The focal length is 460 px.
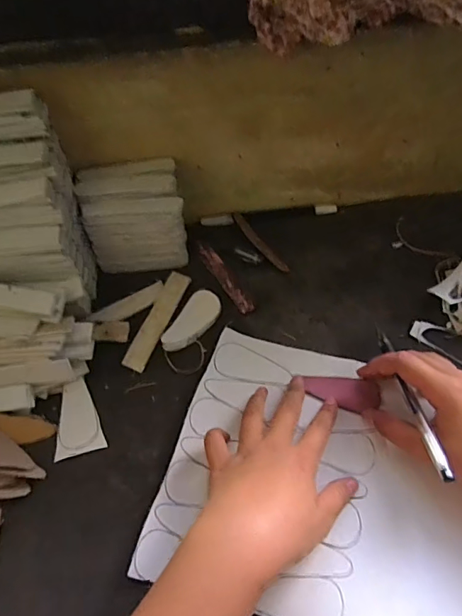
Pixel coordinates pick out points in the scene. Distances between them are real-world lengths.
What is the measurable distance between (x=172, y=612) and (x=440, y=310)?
330 millimetres

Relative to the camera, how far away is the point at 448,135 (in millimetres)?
445

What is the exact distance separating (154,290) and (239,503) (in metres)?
0.240

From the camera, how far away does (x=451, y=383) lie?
12.71 inches

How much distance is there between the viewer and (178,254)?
464mm

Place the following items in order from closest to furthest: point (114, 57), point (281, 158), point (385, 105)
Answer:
point (114, 57) → point (385, 105) → point (281, 158)

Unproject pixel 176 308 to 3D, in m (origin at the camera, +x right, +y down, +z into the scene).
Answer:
(-0.053, 0.000, 0.445)

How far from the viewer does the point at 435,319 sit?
0.424 meters

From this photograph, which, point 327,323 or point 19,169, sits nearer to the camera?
point 19,169

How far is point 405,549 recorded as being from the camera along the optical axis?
1.076 ft

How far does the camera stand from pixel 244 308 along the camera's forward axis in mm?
445

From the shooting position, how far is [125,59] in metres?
0.363

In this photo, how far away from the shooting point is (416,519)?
1.103 ft

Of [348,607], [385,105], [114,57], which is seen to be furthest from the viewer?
[385,105]

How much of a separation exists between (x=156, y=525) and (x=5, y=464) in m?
0.134

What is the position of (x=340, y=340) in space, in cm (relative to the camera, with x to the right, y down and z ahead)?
(10.0, 3.0, 41.8)

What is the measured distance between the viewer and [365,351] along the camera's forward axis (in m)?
0.406

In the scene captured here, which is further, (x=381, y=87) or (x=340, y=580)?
(x=381, y=87)

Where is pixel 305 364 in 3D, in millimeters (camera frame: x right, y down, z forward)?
(66, 50, 410)

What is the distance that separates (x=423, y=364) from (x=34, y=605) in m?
0.327

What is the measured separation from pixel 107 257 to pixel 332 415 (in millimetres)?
265

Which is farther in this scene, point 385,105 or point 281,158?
point 281,158

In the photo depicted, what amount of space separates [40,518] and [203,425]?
0.143 metres
